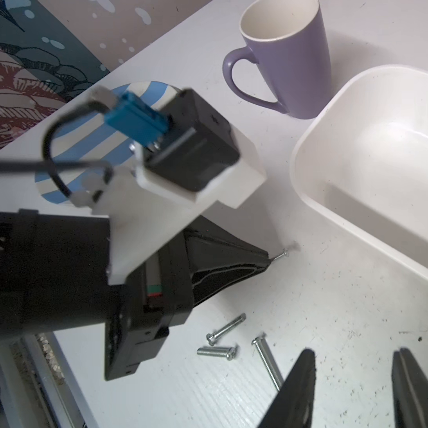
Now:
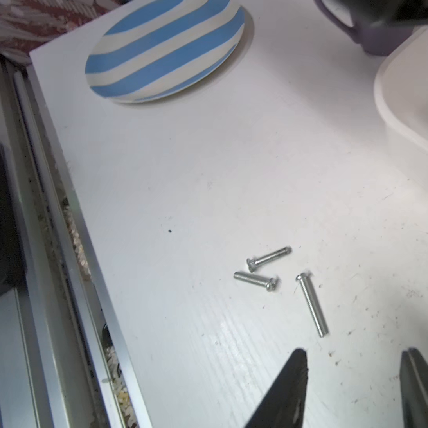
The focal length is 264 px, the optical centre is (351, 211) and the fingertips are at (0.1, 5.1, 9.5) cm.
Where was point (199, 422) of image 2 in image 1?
out of view
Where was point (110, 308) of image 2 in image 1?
[85, 406]
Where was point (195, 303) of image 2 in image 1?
[165, 385]
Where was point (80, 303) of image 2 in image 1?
[57, 407]
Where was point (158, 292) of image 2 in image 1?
[130, 382]
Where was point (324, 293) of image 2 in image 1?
[278, 350]
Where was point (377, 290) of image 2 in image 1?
[323, 337]
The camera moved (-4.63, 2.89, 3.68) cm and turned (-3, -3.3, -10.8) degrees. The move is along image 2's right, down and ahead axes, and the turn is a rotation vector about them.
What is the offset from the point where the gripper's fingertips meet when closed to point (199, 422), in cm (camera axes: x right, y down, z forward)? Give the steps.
In image 1: out of view, so can't triangulate
Depth by eye ≈ 16.6 cm
Right of the camera ≈ -9.6 cm
Down from the camera ≈ 12.4 cm
From the fingertips = (right, down, depth) − fingertips = (-9.6, 12.4, 16.6) − (0.1, 5.1, 9.5) = (-9.7, 7.3, 7.1) cm
Would closing now pinch that exact spot? no
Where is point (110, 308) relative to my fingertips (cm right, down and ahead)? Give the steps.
In image 1: (85, 406)
Lens distortion: small, but non-square pixels can throw off triangulation
Depth by eye ≈ 20.6 cm
Right of the camera ≈ -18.9 cm
Down from the camera ≈ 7.1 cm
From the fingertips = (right, down, depth) − fingertips = (-18.9, 7.1, 20.6) − (0.1, 5.1, 9.5) = (-19.0, 2.0, 11.1) cm
Would closing now pinch that exact spot? no
